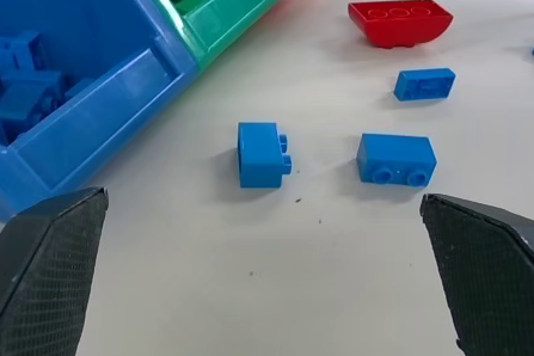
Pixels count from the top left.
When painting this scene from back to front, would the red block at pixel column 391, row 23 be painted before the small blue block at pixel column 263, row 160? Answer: yes
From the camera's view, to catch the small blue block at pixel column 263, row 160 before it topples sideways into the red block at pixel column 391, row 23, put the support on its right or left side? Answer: right
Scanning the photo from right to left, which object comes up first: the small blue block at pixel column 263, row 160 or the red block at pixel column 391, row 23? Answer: the red block
